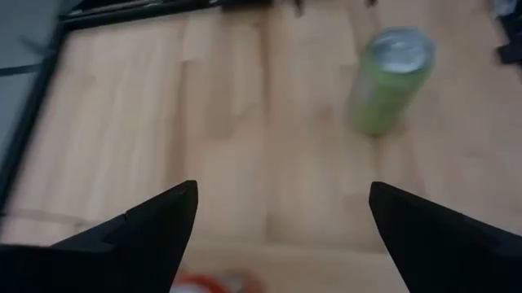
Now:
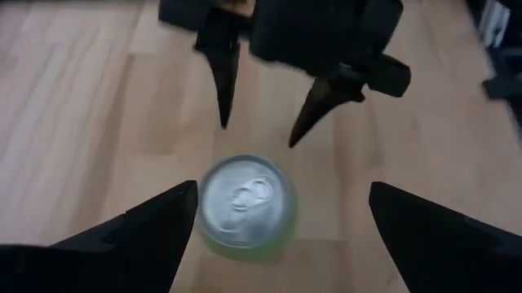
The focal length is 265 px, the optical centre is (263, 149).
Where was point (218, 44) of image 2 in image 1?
moved
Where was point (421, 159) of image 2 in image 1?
[442, 122]
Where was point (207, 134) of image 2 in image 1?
[258, 121]
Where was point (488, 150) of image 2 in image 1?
[503, 109]
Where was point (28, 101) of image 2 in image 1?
[110, 110]
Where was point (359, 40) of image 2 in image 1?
moved
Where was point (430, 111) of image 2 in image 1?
[447, 82]
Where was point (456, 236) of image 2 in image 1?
on the gripper
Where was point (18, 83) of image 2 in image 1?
[99, 97]
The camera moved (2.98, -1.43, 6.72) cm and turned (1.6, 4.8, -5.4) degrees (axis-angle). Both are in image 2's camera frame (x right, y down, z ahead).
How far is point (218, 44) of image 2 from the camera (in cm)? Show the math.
Same point in image 1: it moved, so can't triangulate
Depth ≈ 18.9 cm
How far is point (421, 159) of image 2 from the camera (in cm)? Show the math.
Same point in image 1: (442, 122)
Lens distortion: small
Without the rotation = (442, 122) rotated by (-1.6, -4.8, 5.4) degrees = (412, 146)
Disparity in y = 146 − 159 = -13 px
Pixels from centre = 146 − 149 = -3 px
Depth = (focal length × move down − pixels from centre × move ahead) ÷ disparity = (265 × (-1.43) − (-3) × 6.72) ÷ (-13) = (-378.95 − (-20.16)) ÷ (-13) = -358.79 ÷ (-13) = 27.6 cm
